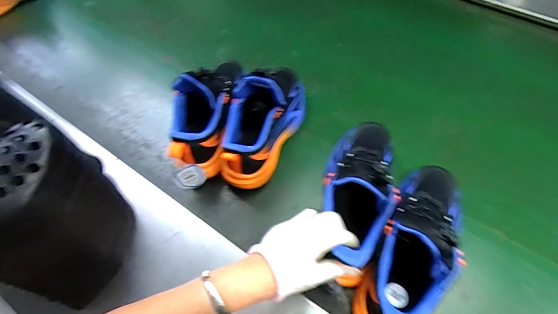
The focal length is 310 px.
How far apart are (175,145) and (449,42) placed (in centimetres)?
73.6

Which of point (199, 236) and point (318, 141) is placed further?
point (318, 141)

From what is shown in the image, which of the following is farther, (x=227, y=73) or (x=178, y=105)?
(x=227, y=73)

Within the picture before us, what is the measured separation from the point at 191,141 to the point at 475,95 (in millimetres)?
602

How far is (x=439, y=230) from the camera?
0.338 meters

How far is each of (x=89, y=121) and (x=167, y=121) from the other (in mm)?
166

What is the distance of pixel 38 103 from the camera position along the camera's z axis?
1.931ft

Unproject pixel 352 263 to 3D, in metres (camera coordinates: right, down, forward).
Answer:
(0.083, 0.121, 0.347)

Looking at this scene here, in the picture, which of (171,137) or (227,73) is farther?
(227,73)

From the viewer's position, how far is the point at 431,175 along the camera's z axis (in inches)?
17.90

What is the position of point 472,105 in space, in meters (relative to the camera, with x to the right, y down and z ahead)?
(0.400, -0.107, 0.634)

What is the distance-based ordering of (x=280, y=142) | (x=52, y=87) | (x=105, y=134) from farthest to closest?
(x=52, y=87), (x=105, y=134), (x=280, y=142)

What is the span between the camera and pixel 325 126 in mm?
560

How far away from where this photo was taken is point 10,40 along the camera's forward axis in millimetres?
776

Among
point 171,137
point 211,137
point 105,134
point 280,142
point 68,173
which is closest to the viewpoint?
point 68,173

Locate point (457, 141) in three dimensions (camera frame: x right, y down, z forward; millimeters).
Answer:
(333, -30, 571)

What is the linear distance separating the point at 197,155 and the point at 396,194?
29.8cm

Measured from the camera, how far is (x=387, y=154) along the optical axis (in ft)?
1.574

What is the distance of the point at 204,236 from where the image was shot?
0.454 m

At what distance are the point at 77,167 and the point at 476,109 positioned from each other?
70.0 cm

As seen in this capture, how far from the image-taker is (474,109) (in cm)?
62.3

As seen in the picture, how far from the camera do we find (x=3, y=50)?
2.513 feet

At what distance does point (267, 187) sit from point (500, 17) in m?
0.740
